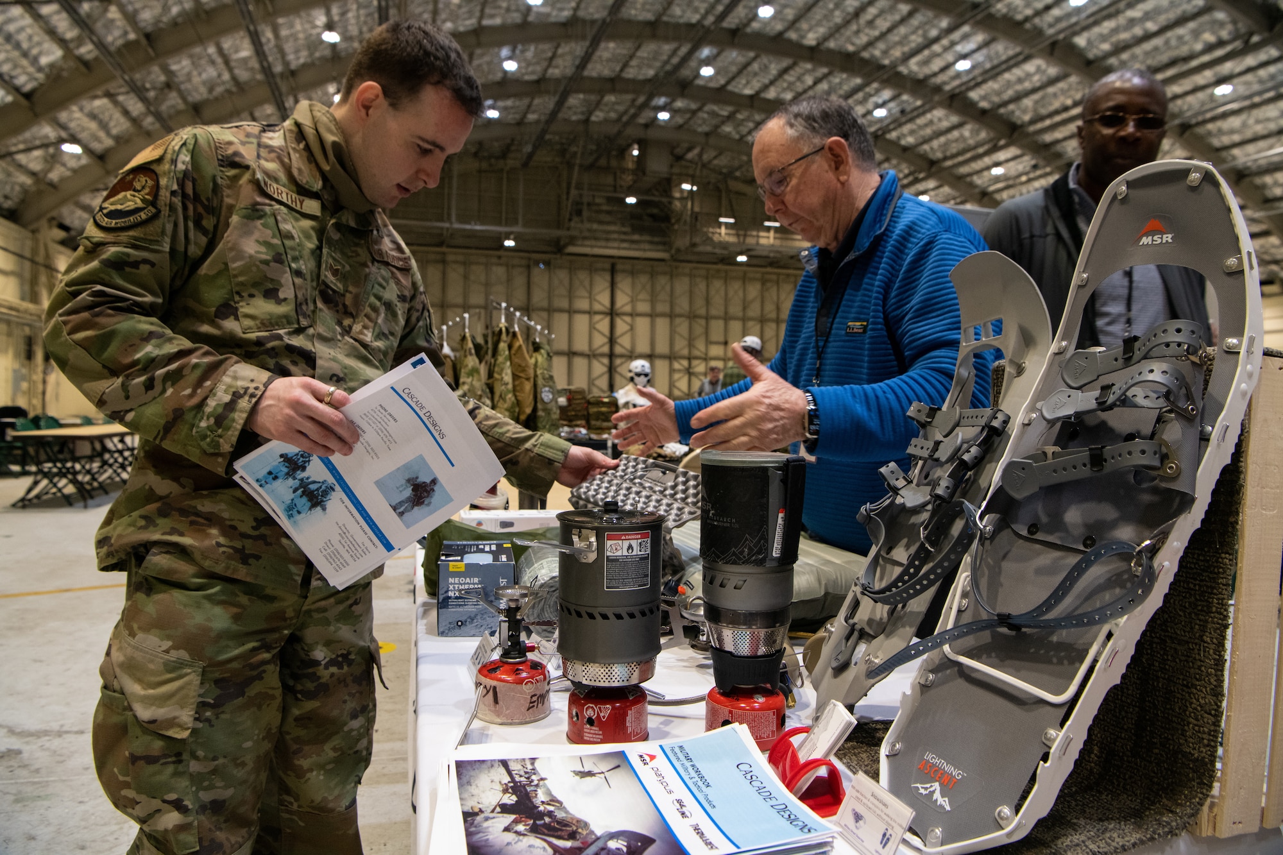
Prompt: How far away from the viewer does the product box on table sit? (in inches)
Response: Approximately 61 inches

Prompt: If you measured straight from the brochure with cascade designs text @ x=376, y=475 to the product box on table @ x=471, y=578 with a ruler, what would you get? (in inches)
Response: Approximately 17 inches

Prompt: Looking at this photo, what's the depth of the brochure with cascade designs text @ x=376, y=475? (in inches)
Response: Approximately 46 inches

Prompt: What's the length of the vector from the snowshoe crampon frame @ x=1081, y=489 to the eyeglasses @ x=1129, y=117? (in inches)
Response: Approximately 41 inches

Prompt: Depth of the snowshoe crampon frame @ x=1081, y=489 from the viewer? (in inches)
Response: Approximately 39 inches

Prompt: How far does the eyeglasses @ x=1129, y=117 lie from the point of view of this shot? (in inches)
Response: Approximately 69 inches

Prompt: From the camera, how far is the spot at x=1193, y=689? (in inches)
Response: Approximately 39 inches

Prompt: For my depth test, please say which of the spot at x=170, y=202 and the spot at x=1056, y=252 is the farther object.
Response: The spot at x=1056, y=252

